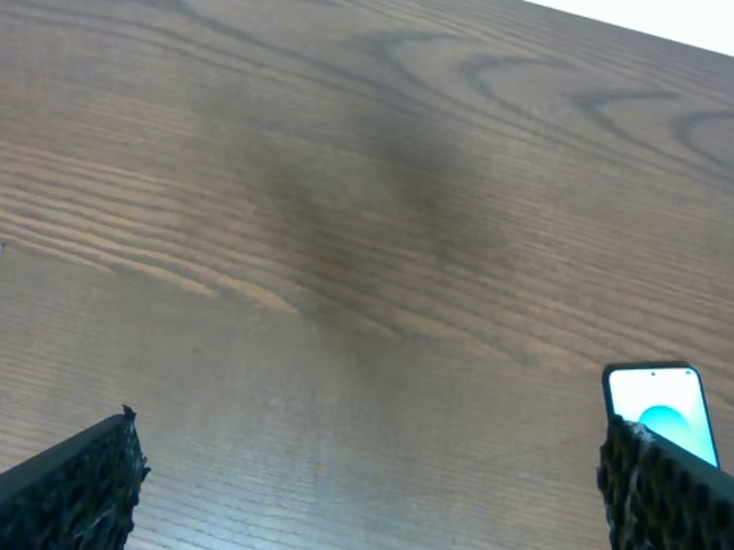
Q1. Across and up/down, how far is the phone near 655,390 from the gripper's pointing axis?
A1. 20.5cm to the right, 16.9cm down

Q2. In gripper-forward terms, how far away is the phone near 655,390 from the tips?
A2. 22.3cm

